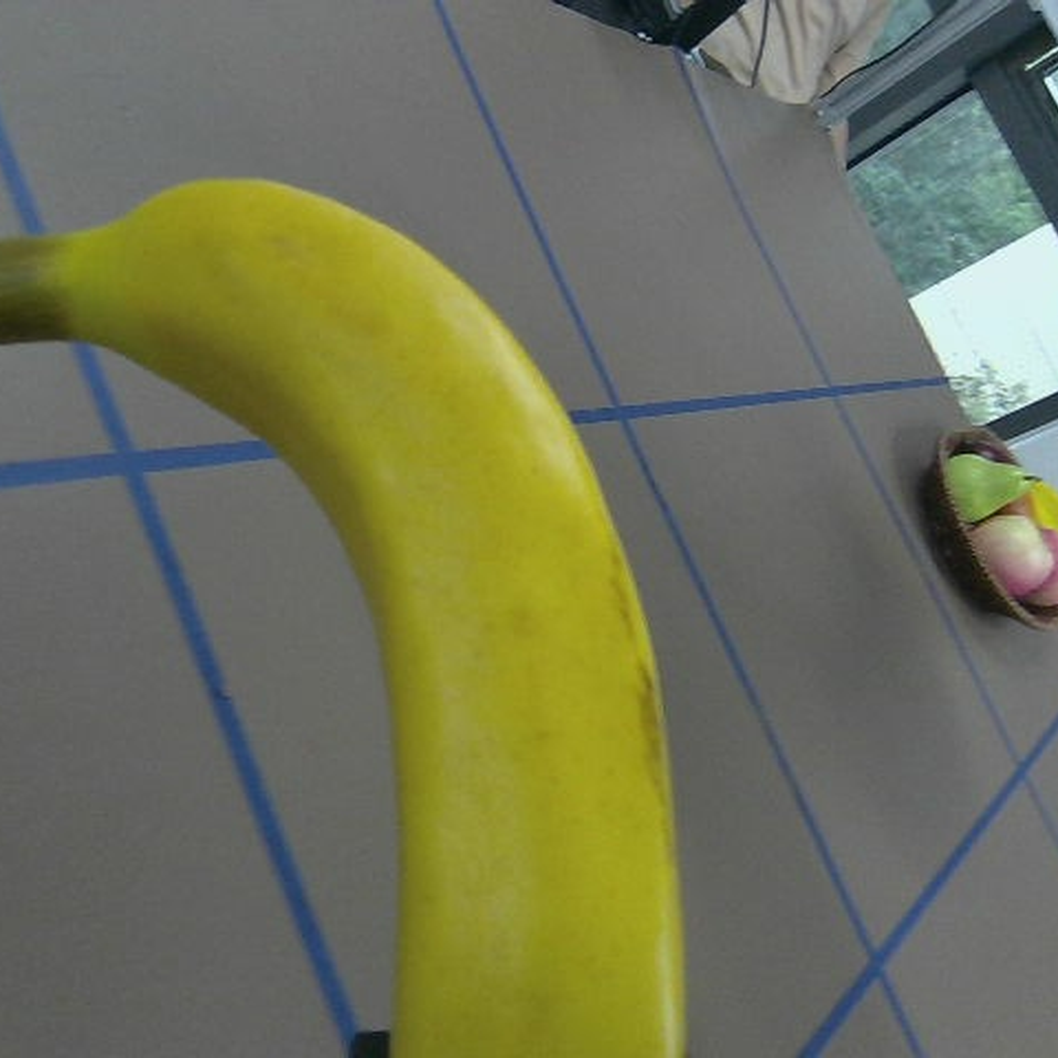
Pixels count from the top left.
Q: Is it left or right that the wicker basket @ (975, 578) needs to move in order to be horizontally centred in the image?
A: Left
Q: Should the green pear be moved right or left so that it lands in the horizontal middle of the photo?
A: Left
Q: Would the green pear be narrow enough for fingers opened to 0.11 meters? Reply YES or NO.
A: YES
